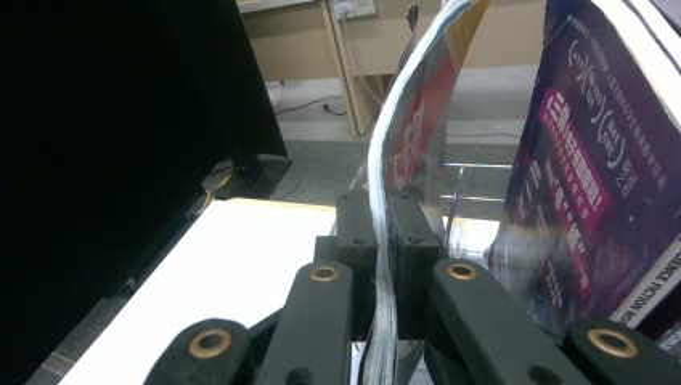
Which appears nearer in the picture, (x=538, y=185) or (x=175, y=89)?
(x=538, y=185)

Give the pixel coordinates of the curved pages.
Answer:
[418, 105]

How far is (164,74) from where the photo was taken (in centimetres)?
137.5

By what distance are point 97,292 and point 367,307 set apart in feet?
4.851

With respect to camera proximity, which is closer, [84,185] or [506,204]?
[506,204]

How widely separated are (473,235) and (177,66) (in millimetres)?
1423

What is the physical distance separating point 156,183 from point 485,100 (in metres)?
1.643

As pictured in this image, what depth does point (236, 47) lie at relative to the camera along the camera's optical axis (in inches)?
50.24

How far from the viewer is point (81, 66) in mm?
1103

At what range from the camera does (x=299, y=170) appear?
172.8 centimetres

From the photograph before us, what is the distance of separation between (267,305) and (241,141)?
1.292 metres

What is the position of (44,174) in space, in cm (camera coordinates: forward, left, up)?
(103.9, 88.7, 5.8)

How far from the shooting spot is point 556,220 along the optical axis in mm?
188

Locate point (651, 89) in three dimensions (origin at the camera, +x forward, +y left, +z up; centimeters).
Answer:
(11.1, -10.0, 3.3)

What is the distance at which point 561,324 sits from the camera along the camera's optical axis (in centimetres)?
16.4

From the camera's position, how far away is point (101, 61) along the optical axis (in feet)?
3.796

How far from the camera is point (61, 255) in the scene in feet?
3.638

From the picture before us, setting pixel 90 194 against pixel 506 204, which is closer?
pixel 506 204
